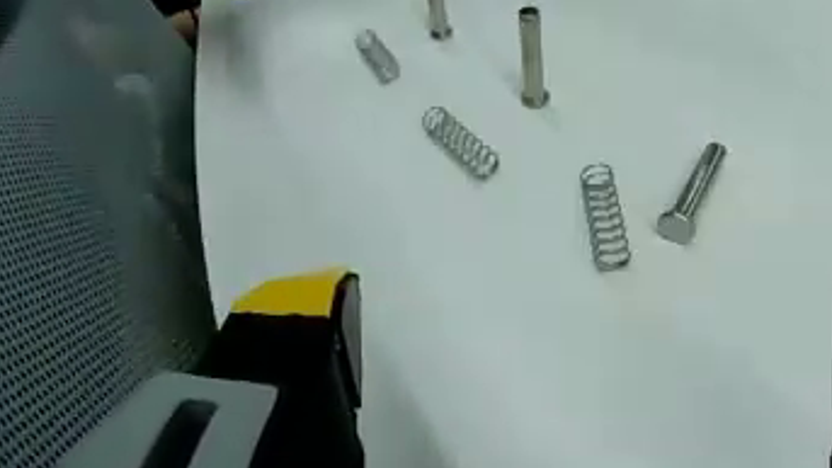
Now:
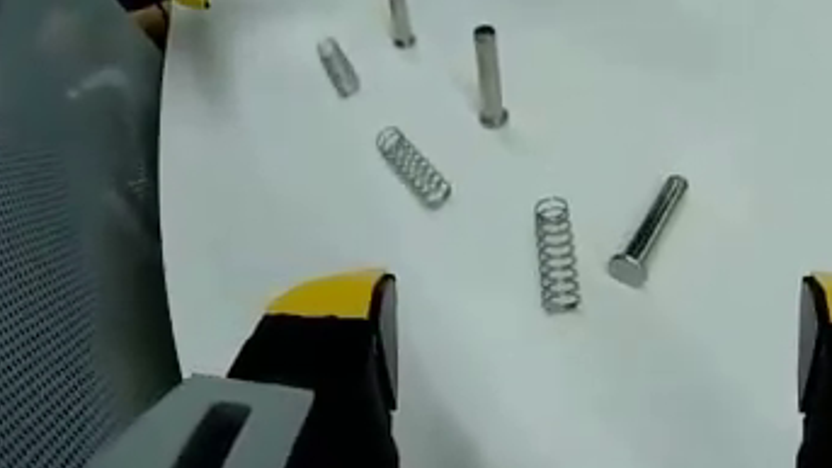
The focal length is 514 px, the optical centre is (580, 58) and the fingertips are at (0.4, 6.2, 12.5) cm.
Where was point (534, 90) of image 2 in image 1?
[574, 74]
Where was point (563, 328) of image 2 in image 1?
[614, 287]
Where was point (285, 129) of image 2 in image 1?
[325, 115]
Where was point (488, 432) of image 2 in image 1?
[529, 405]
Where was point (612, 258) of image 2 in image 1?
[660, 216]
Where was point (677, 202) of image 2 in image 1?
[717, 166]
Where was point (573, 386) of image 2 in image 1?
[626, 342]
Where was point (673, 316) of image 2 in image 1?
[717, 274]
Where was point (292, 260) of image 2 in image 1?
[333, 241]
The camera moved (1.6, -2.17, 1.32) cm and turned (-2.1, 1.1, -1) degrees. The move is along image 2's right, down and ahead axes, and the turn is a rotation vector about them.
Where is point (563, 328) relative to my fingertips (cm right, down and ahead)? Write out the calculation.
Same point in image 1: (614, 287)
Lens distortion: too large to triangulate
Depth by eye ~ 18.3 cm
Right of the camera ~ -0.7 cm
Down from the camera ~ 10.7 cm
Offset = (right, down, depth) - fingertips = (-0.7, 10.7, 18.3) - (0.4, 6.2, 12.5) = (-1.1, 4.5, 5.8) cm
Between the fingers? no
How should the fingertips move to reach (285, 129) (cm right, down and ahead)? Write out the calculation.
Same point in image 1: (325, 115)
Lens distortion: too large to triangulate
Depth by eye ~ 27.2 cm
Right of the camera ~ -17.9 cm
Down from the camera ~ 4.3 cm
Offset = (right, down, depth) - fingertips = (-17.9, 4.3, 27.2) - (0.4, 6.2, 12.5) = (-18.3, -1.9, 14.7) cm
Between the fingers? no
